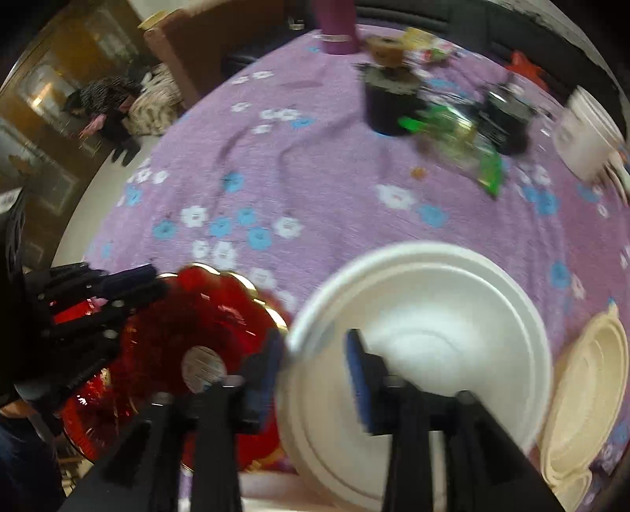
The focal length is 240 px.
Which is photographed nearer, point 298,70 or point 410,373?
point 410,373

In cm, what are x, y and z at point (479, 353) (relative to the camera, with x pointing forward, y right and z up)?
(11.7, 10.5, -5.1)

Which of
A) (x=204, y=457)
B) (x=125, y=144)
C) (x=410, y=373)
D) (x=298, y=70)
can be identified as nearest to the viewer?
(x=204, y=457)

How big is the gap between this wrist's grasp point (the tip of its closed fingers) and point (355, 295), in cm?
3.4

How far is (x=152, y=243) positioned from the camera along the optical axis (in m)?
0.20

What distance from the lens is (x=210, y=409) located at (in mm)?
63

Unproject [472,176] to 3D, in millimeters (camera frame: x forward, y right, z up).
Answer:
(162, 139, 82)

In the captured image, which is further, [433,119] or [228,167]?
[228,167]

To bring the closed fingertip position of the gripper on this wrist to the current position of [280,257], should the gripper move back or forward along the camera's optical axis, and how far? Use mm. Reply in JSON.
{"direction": "forward", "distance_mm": 47}

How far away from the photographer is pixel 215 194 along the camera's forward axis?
0.667ft

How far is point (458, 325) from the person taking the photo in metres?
0.12

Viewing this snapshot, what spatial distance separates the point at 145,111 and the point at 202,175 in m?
1.86

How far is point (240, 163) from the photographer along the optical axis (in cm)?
20.7

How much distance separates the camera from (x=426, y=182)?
0.556 feet

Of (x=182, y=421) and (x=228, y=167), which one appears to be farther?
(x=228, y=167)

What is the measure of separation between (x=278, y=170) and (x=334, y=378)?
0.17 m

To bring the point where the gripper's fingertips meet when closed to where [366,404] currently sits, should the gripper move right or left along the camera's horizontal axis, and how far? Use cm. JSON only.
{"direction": "right", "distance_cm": 1.8}

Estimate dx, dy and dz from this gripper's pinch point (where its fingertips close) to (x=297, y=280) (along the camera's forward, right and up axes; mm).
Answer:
(40, -11, 31)

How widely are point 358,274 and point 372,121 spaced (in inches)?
6.22

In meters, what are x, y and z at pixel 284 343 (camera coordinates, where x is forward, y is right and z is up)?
(0.112, -0.013, -0.034)

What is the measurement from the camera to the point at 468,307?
11.8cm

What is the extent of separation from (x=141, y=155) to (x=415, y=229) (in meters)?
2.29

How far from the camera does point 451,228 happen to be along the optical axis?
0.16 meters

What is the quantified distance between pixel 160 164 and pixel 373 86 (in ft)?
0.79

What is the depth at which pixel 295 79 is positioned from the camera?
23.9cm

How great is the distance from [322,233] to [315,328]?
81mm

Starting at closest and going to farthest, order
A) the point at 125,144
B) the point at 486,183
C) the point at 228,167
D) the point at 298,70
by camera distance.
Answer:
the point at 486,183
the point at 228,167
the point at 298,70
the point at 125,144
